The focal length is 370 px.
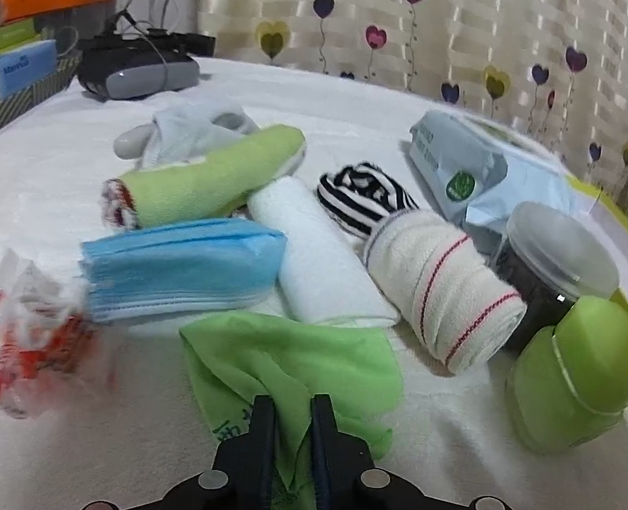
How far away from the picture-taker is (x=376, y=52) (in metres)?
0.66

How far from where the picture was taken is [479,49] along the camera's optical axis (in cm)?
63.5

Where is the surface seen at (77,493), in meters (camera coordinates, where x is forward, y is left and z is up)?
(0.087, 0.079, -0.078)

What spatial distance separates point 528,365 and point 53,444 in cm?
19.5

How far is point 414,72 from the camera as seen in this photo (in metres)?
0.70

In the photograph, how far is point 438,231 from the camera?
0.525ft

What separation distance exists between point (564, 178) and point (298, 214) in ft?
0.64

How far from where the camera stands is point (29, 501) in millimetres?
79

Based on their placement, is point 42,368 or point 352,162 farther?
point 352,162

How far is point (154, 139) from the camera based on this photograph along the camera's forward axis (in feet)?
0.67

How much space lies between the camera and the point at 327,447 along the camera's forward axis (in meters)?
0.09

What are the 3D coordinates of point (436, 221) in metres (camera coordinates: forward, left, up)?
(0.165, -0.056, 0.016)

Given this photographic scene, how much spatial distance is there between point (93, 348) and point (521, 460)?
0.590 ft

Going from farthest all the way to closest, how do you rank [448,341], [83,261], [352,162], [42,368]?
[352,162]
[448,341]
[83,261]
[42,368]

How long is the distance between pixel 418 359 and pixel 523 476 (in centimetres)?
7.3

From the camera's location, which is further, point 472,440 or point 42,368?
point 472,440

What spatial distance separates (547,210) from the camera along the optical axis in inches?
7.05

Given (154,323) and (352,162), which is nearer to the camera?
(154,323)

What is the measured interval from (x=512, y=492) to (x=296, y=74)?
53.6 centimetres

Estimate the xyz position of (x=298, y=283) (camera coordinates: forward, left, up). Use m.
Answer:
(0.160, 0.006, -0.012)

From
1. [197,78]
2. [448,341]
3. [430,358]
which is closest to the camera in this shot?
[448,341]

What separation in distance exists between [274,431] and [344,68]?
70.6 cm

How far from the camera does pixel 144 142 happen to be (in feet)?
0.67
